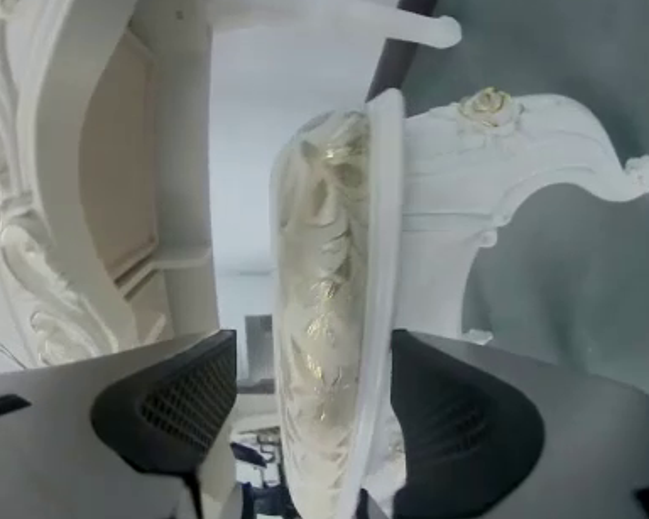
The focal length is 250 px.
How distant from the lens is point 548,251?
13.72 inches

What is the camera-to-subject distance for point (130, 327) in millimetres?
155

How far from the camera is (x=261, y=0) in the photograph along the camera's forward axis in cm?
29.6

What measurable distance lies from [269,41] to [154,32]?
0.413m

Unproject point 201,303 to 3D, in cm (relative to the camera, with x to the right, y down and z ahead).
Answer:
(-23.5, 9.1, 47.4)

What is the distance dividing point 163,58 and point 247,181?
833 millimetres

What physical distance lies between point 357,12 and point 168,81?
37.1 cm

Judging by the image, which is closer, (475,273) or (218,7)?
(218,7)

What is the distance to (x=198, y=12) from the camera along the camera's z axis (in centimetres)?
27.0

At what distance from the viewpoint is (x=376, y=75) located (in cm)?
68.8

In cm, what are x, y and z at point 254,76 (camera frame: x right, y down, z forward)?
(-22.3, -56.7, 65.7)

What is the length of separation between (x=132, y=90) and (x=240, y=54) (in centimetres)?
47.1

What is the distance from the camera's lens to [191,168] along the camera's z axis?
1.289 ft

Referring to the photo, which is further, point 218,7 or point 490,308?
point 490,308

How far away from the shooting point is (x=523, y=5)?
0.837ft

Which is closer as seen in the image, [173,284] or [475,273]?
[173,284]

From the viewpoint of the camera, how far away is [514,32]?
0.297m

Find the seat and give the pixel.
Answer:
(330, 281)
